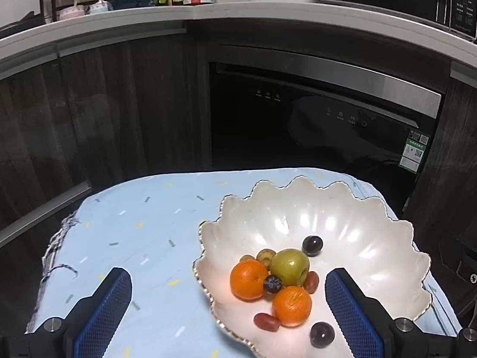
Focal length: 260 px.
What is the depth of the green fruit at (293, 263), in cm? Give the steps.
True span ≈ 4.0 cm
Endpoints: (280, 278), (304, 253)
Span in the image = √((304 - 280)² + (278 - 253)²) = 35 px
Depth = focal length × true span / span in the image = 260 × 4.0 / 35 = 29.7 cm
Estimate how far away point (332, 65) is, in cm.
44.7
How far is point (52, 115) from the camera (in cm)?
44.1
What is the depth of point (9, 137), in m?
0.379
